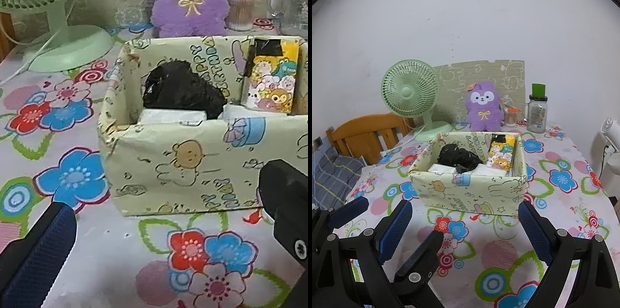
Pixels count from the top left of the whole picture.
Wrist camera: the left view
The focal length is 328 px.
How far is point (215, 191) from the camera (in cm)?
25.2
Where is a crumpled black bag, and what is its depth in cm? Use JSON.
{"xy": [181, 88], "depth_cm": 28.3}
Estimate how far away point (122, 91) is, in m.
0.280
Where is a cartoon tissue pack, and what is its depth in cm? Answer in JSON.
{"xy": [271, 77], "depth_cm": 32.9}
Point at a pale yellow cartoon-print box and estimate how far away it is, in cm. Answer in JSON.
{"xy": [231, 168], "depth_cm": 23.8}
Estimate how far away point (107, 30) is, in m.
0.648
